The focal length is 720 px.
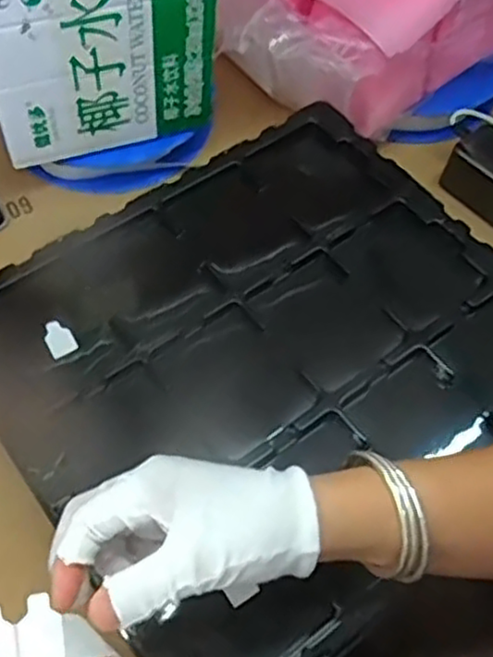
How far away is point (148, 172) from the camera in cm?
65.8

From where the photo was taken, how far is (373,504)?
14.01 inches

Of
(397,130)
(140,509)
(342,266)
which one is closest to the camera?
(140,509)

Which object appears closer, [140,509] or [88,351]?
[140,509]

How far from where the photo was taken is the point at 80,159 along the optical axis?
63.7cm

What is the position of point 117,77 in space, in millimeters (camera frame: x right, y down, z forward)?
(-103, -202, 566)

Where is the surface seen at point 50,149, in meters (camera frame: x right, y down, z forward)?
(-0.167, -0.153, 0.598)

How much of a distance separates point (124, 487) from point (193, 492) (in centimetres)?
3.4

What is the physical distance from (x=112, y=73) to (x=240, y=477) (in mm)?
365

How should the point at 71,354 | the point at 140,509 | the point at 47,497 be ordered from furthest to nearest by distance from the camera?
the point at 71,354 > the point at 47,497 > the point at 140,509

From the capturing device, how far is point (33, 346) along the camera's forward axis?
49.2 centimetres

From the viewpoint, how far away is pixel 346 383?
1.634 feet

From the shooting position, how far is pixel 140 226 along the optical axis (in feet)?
1.798

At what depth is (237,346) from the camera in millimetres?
504

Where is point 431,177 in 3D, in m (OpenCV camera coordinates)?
(0.178, -0.146, 0.704)

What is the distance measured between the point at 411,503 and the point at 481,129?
43.3 cm

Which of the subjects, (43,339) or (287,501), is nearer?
(287,501)

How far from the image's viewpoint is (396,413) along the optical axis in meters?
0.493

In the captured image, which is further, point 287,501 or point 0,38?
point 0,38

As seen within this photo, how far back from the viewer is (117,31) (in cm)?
53.2

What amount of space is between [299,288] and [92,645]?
11.63 inches

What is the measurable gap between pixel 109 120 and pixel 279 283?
8.31 inches

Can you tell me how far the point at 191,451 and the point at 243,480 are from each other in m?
0.126
